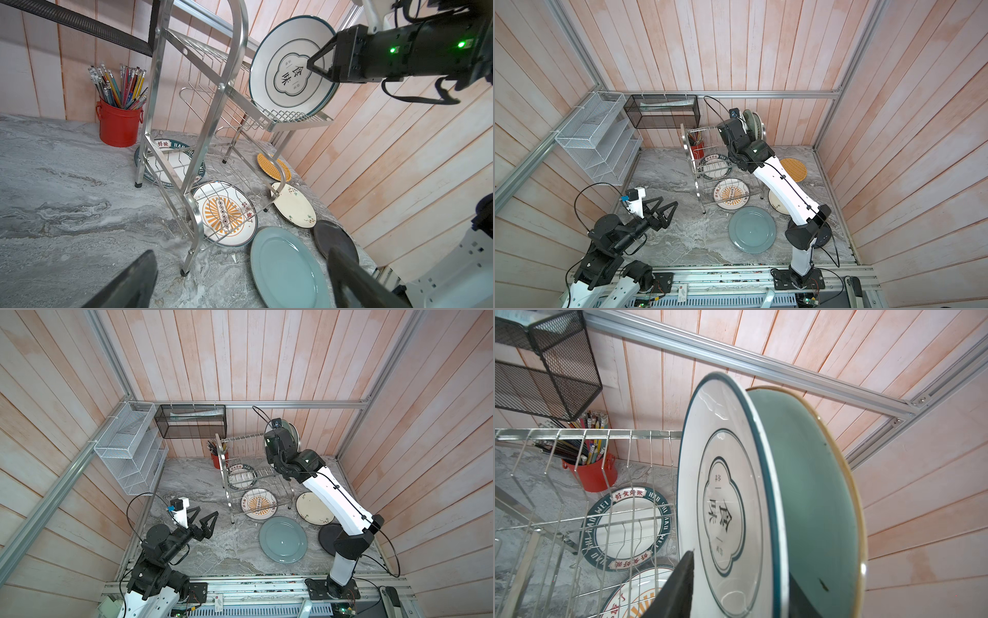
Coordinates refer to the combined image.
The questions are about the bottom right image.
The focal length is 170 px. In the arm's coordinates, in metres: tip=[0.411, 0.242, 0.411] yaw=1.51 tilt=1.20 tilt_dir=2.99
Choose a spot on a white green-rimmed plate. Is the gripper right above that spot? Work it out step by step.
White green-rimmed plate: pixel (726, 475)
Spot straight below the gripper: (727, 559)
Error right in the image ≈ 0.001 m
Error up in the image ≈ 0.062 m
Image right, in the arm's axes = (cos(yaw), sin(yaw)) = (cos(1.51), sin(1.51)) = (0.061, 0.998)
Image up, in the arm's axes = (-sin(yaw), cos(yaw)) = (-0.998, 0.061)
Move = error right · image right + error up · image up = 0.001 · (0.061, 0.998) + 0.062 · (-0.998, 0.061) = (-0.062, 0.005) m
Goal = tip + move = (0.411, 0.242) + (-0.062, 0.005) = (0.349, 0.247) m
Distance to move = √((-0.062)² + 0.005²) = 0.062 m
Lined up (within 0.02 m)? 0.062 ≥ 0.02, so no
